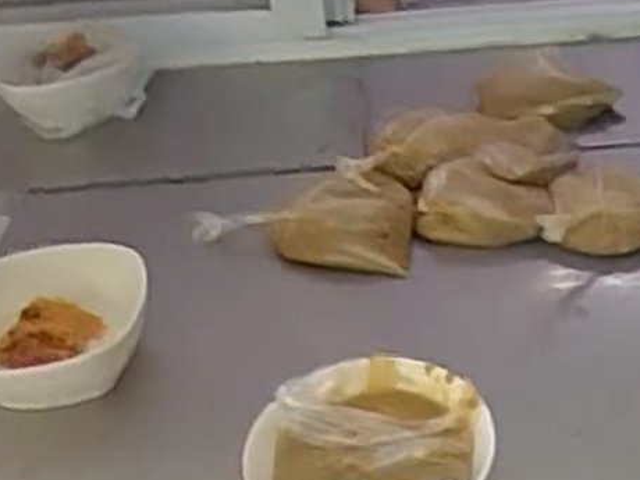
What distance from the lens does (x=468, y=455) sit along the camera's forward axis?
24.99 inches

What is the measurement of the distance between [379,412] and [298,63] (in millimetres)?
541

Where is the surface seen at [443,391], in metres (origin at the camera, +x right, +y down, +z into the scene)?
(0.075, 0.093, 0.665)

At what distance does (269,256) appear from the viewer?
2.866ft

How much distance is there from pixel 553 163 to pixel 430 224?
0.407 ft

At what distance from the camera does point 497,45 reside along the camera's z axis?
113.8 cm

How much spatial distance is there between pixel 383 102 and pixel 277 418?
544mm

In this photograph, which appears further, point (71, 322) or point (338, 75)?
point (338, 75)

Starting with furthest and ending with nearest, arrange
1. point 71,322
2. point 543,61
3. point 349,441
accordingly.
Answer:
point 543,61
point 71,322
point 349,441

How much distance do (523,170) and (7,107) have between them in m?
0.49

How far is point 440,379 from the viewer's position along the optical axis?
66.8 centimetres

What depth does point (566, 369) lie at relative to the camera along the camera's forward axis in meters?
0.80

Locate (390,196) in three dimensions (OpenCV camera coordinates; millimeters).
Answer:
(57, -35, 888)

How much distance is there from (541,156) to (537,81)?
6.29 inches

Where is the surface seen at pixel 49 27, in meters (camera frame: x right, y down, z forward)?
(-0.253, -0.202, 1.071)

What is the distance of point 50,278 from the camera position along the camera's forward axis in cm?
81.1

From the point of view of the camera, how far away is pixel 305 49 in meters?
1.12

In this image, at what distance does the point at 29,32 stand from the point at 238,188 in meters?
0.28

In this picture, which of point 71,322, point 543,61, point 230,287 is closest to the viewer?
point 71,322

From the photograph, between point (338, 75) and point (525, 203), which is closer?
point (525, 203)

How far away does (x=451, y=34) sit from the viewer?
113.3cm

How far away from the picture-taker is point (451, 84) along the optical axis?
1091mm

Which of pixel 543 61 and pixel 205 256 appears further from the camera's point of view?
pixel 543 61
